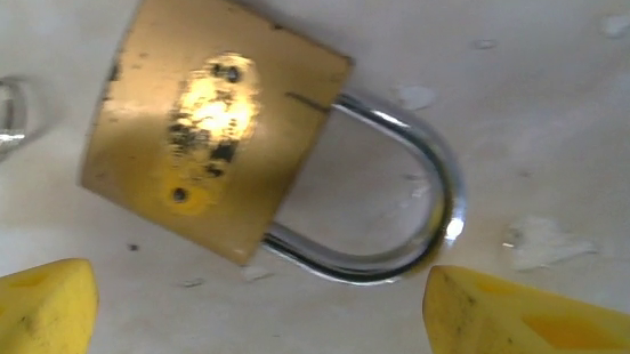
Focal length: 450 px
How far ahead of the fingertips is the brass padlock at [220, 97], measured along the gripper's pointing direction? 6 mm
I'm trying to aim at the brass padlock — tell me the sideways and up/down shift. Left by 7 mm / up by 40 mm
